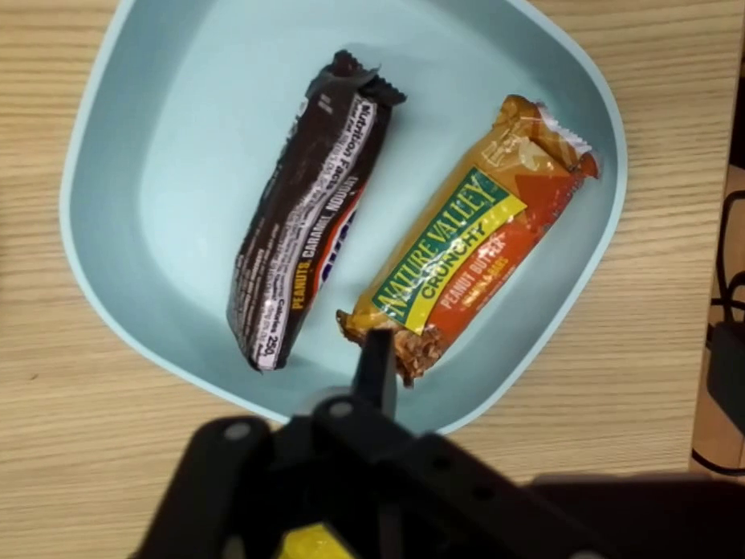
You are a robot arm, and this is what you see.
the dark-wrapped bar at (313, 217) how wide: It's about 3.3 centimeters across.
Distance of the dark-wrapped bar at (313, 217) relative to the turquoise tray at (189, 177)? approx 6.2 centimeters
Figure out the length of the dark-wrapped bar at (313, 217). Maybe 11.9 centimeters.
